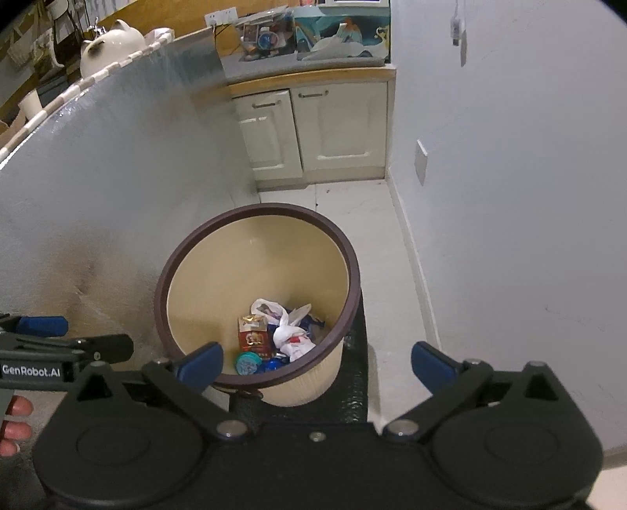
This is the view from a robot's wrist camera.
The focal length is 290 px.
nearest to cam (pixel (399, 37)|pixel (360, 363))	Pixel (360, 363).
nearer of pixel (208, 254) and the teal lid at (247, 363)	Pixel (208, 254).
pixel (388, 179) distance from viewpoint	1.149 m.
pixel (285, 272)–the knotted white plastic bag at (290, 334) distance	0.103 m.
